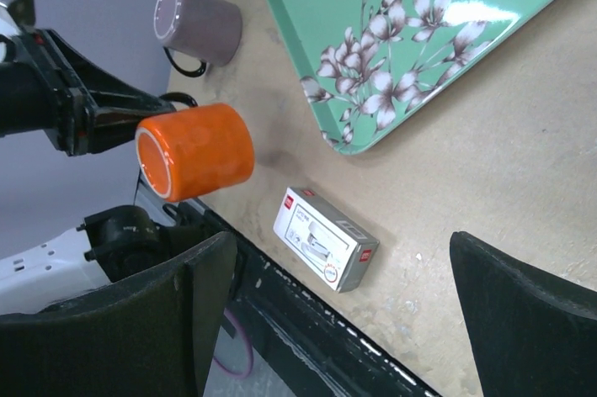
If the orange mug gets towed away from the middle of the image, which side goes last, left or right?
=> Right
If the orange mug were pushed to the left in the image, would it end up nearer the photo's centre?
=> No
